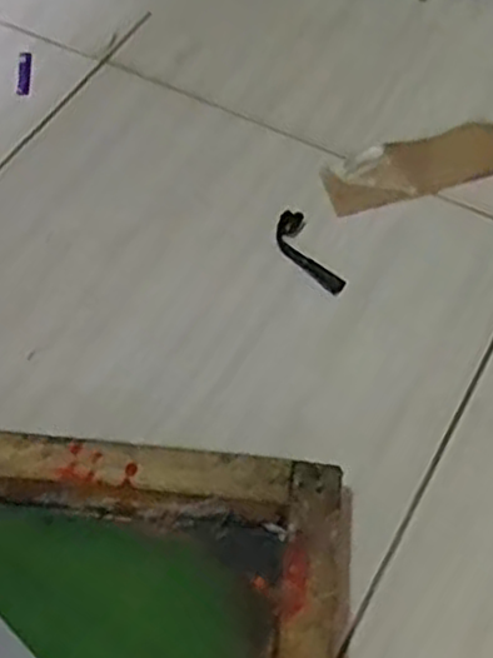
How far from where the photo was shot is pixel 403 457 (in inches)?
22.25

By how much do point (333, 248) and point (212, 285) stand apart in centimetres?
9.6

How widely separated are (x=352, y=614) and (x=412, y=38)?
1.727 feet

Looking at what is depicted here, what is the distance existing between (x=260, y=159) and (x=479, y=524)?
33.1 cm

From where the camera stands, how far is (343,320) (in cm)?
62.1

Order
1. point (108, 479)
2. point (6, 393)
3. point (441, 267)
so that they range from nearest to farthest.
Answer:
1. point (108, 479)
2. point (6, 393)
3. point (441, 267)

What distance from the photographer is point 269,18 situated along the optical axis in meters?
0.806

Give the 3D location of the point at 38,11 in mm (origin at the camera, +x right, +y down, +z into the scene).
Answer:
(-197, -300, 824)

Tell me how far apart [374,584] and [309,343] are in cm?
17.0

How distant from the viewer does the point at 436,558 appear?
0.525 m

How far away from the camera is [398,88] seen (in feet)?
2.521

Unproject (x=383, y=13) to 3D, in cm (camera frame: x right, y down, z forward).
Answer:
(12.7, -29.3, 81.2)

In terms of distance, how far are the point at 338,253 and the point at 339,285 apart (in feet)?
0.093

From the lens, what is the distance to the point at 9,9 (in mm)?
826

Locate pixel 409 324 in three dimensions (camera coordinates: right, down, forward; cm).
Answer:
(11.5, -0.3, 62.0)

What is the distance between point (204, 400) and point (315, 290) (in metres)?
0.119

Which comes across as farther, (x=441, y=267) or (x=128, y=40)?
(x=128, y=40)

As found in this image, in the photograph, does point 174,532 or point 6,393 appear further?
point 6,393

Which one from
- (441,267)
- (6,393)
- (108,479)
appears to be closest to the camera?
(108,479)

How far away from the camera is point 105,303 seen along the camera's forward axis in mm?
626

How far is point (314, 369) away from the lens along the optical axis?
1.957ft

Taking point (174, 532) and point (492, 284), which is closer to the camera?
point (174, 532)

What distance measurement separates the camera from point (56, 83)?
757 millimetres
